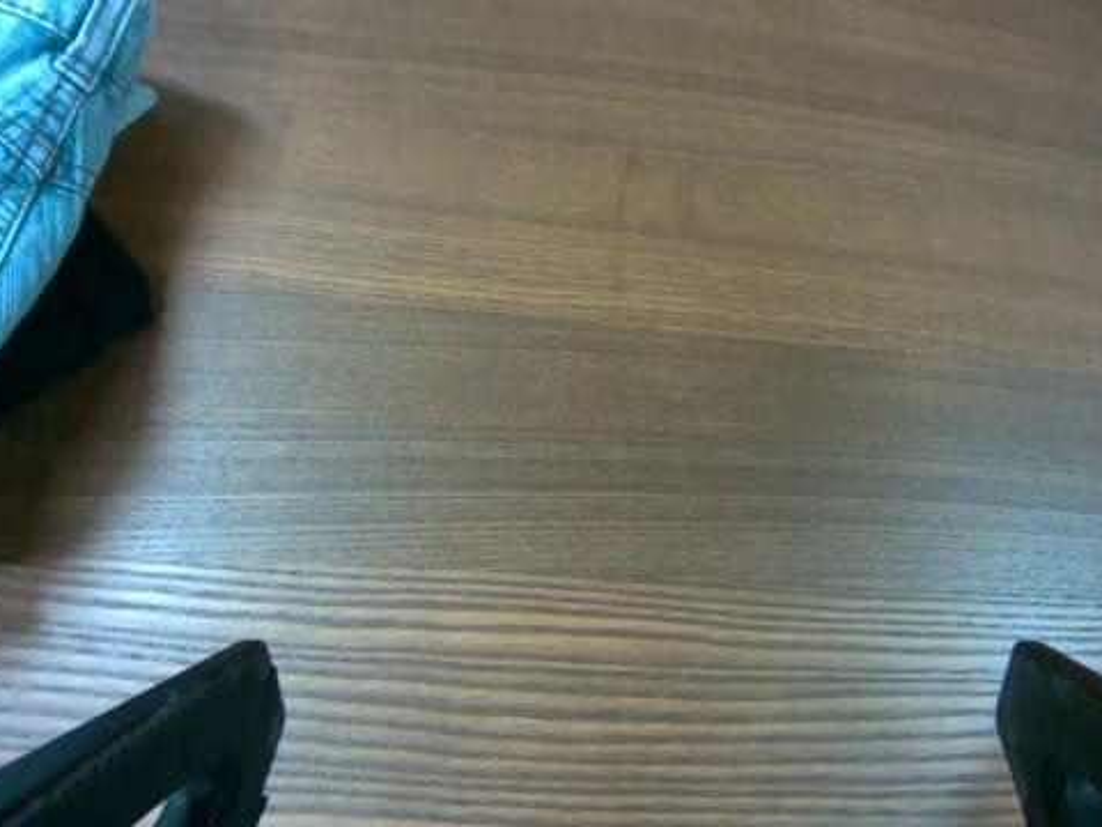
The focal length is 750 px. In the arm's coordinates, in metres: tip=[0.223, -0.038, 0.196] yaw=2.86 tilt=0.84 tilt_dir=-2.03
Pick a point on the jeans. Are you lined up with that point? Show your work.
Jeans: at (30, 93)
Going straight down, the gripper lands at: (532, 693)
Offset right in the picture ≈ -0.192 m
Offset up in the picture ≈ 0.191 m
Picture right, in the arm's axes = (cos(yaw), sin(yaw)) = (cos(2.86), sin(2.86)) = (-0.961, 0.278)
Picture up, in the arm's axes = (-sin(yaw), cos(yaw)) = (-0.278, -0.961)
Move = offset right × picture right + offset up × picture up = -0.192 × (-0.961, 0.278) + 0.191 × (-0.278, -0.961) = (0.131, -0.237) m
Goal = tip + move = (0.223, -0.038) + (0.131, -0.237) = (0.354, -0.275) m
Distance to move = √(0.131² + (-0.237)²) = 0.271 m
Lined up (within 0.02 m)? 0.271 ≥ 0.02, so no
